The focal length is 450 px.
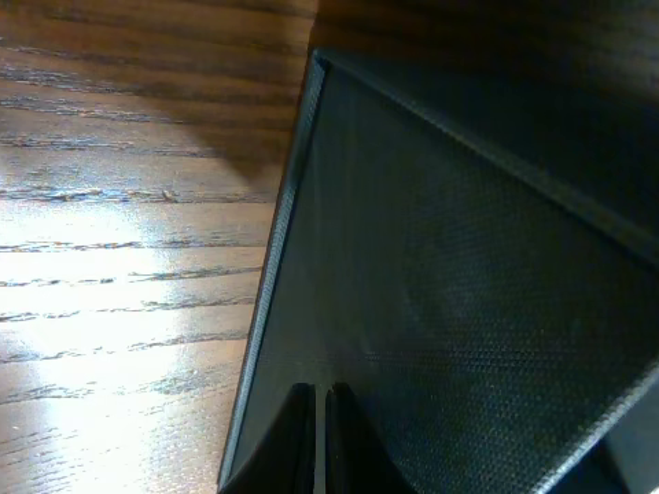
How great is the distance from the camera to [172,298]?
0.116 metres

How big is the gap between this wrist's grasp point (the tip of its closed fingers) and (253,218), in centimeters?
4.7

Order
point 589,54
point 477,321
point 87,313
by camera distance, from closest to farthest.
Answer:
point 477,321, point 87,313, point 589,54

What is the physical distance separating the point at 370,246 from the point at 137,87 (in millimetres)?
53

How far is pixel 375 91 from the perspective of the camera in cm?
8.1

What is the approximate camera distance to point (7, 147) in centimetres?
7.8

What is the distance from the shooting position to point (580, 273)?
0.052 metres

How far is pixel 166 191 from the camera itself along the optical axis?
0.320 feet

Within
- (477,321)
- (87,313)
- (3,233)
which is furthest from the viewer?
(87,313)

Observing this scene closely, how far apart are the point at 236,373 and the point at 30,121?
0.098 metres

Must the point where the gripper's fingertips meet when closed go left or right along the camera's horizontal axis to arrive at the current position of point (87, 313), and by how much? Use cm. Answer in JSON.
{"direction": "left", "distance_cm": 5.6}

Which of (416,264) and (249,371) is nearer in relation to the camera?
(416,264)

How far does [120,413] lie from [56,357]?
0.107 ft

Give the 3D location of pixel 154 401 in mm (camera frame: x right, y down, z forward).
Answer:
(-55, 48, 137)

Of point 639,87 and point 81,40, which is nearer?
point 81,40

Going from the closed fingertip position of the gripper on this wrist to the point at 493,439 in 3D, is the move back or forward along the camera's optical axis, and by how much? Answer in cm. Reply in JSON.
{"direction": "back", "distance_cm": 3.1}

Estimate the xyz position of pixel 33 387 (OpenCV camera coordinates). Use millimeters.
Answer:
(-77, 36, 112)

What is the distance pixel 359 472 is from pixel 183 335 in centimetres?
8.2

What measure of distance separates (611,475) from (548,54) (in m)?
0.213

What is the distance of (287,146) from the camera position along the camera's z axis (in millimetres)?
105

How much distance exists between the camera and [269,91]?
0.095m

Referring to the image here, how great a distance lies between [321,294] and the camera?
0.334 ft

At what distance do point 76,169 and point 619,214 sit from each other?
3.55 inches

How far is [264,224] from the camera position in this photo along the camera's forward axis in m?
0.116

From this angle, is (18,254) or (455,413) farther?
(18,254)

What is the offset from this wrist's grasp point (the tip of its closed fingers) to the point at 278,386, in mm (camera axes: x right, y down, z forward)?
(-11, 6, 31)

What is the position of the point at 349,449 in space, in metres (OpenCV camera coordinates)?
(0.003, 0.029, 0.064)
